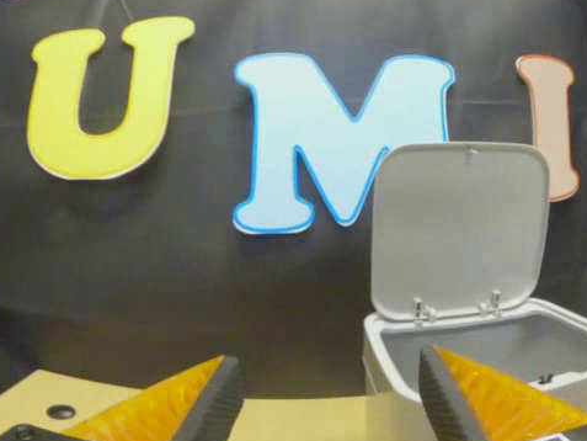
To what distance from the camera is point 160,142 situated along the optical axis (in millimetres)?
644

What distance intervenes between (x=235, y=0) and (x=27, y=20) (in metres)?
0.475

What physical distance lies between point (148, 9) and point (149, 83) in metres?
0.181

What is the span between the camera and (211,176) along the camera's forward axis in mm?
654

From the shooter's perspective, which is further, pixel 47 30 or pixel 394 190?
pixel 47 30

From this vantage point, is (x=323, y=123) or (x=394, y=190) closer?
(x=394, y=190)

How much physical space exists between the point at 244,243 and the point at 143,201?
0.641ft

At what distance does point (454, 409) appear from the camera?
0.098 m

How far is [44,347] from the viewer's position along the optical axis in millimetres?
665

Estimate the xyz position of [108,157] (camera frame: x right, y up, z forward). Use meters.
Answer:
(-0.332, 0.121, 0.641)

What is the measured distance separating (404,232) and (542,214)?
0.178 metres

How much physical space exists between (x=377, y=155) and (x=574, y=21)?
0.688 m

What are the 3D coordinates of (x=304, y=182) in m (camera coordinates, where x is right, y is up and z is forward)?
(0.018, 0.072, 0.659)

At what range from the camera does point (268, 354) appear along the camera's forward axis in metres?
0.688

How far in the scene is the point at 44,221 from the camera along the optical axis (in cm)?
64.0

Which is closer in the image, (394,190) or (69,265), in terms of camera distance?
(394,190)

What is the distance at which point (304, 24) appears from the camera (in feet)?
2.098

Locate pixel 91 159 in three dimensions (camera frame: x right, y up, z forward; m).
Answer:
(-0.367, 0.116, 0.638)

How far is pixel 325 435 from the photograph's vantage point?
1.789 ft

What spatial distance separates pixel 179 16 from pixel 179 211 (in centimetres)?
41.3

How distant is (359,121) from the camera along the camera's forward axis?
0.645 meters
